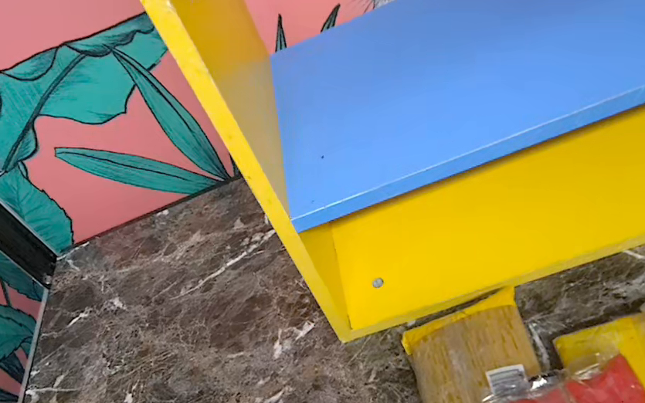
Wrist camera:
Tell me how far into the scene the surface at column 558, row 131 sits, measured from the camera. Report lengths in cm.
31.6
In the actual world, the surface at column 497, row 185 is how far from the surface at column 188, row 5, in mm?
309
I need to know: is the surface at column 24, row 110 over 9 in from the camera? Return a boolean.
true
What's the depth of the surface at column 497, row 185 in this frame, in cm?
46.8
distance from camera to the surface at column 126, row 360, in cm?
49.3
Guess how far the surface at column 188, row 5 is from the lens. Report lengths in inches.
10.4
